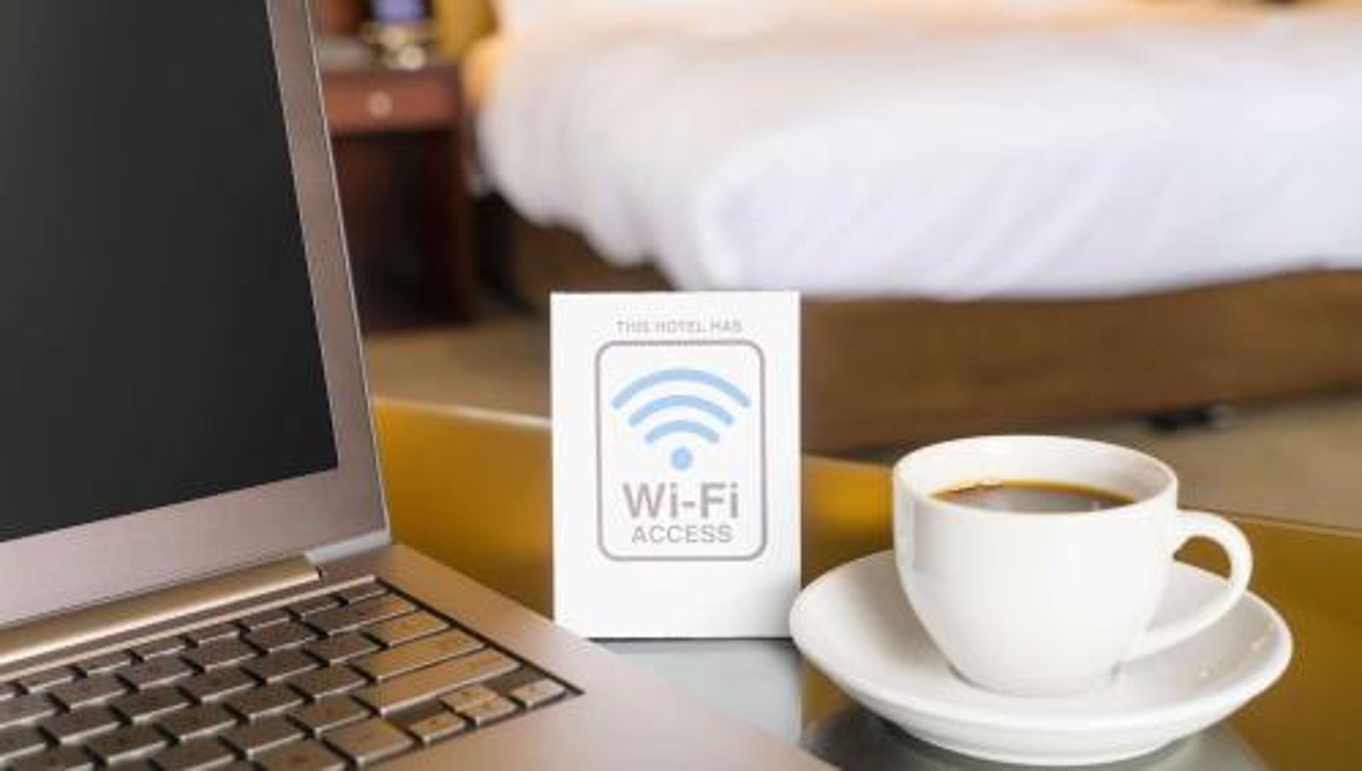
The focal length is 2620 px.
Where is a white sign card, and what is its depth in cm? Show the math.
Pixel: (676, 464)
Edges: (674, 636), (676, 292)
Size in the image = sqrt((676 - 674)^2 + (636 - 292)^2) = 344 px
Physical size: about 11.1 cm
Distance from the camera = focal length * physical size / size in the image = 2620 * 11.1 / 344 = 84.5 cm
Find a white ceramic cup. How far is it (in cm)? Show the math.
Pixel: (1047, 562)
Edges: (894, 546), (1246, 584)
Size in the image = sqrt((1246 - 894)^2 + (584 - 546)^2) = 354 px
Physical size: about 9.9 cm
Distance from the camera = focal length * physical size / size in the image = 2620 * 9.9 / 354 = 73.3 cm
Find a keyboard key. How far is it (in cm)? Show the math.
Pixel: (437, 682)
Edges: (363, 701), (513, 660)
Size in the image = sqrt((513 - 363)^2 + (701 - 660)^2) = 156 px
Physical size: about 4.3 cm
Distance from the camera = focal length * physical size / size in the image = 2620 * 4.3 / 156 = 72.2 cm
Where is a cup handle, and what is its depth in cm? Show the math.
Pixel: (1218, 600)
Edges: (1139, 657), (1232, 524)
Size in the image = sqrt((1232 - 1139)^2 + (657 - 524)^2) = 162 px
Physical size: about 4.7 cm
Distance from the camera = focal length * physical size / size in the image = 2620 * 4.7 / 162 = 76.0 cm
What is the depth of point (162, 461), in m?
0.786
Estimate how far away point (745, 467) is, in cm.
84.7
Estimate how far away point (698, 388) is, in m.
0.849
